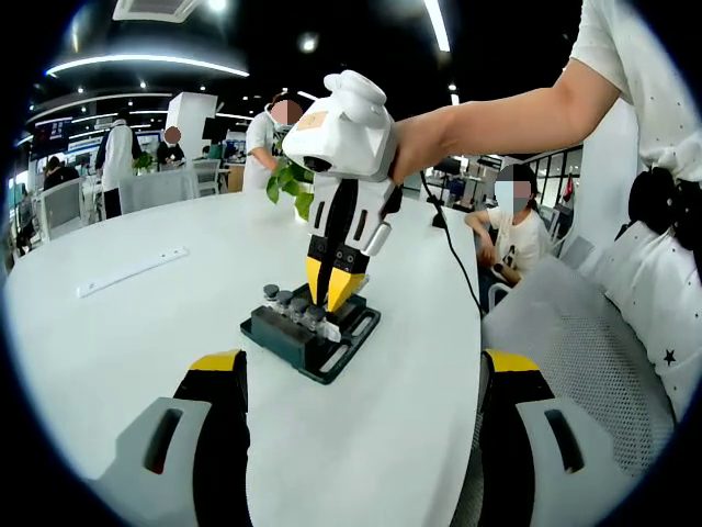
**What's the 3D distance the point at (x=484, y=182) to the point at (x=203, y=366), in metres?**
5.719

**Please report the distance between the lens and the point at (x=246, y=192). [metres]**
1.146

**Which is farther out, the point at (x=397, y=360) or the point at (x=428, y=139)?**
point at (x=397, y=360)

